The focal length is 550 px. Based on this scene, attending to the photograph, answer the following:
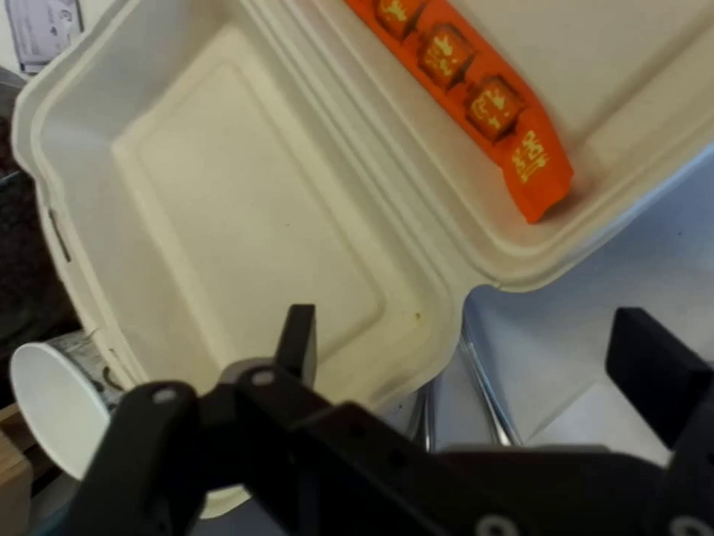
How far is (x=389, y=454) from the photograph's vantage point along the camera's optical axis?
0.086 meters

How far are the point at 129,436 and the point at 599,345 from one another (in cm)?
24.0

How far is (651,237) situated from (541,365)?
0.089 meters

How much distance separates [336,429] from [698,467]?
5.6 cm

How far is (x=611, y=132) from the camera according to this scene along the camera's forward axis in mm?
230

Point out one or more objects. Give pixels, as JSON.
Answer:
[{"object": "lid", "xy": [249, 202]}]

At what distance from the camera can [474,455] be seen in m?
0.095

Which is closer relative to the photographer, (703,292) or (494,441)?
(703,292)

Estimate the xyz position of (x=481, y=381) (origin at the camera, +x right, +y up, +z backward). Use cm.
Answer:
(7.1, -6.5, -31.1)

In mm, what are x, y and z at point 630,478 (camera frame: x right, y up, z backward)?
(45, -34, -89)

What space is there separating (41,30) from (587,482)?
1.547 ft

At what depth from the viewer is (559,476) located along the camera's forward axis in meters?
0.090

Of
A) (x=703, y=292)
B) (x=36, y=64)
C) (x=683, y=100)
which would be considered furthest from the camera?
(x=36, y=64)

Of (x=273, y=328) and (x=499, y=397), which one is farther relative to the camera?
(x=499, y=397)

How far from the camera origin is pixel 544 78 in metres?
0.241

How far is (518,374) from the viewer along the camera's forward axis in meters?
0.304

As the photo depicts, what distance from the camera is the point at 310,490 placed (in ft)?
0.317

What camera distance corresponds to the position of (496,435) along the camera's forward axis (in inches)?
12.52
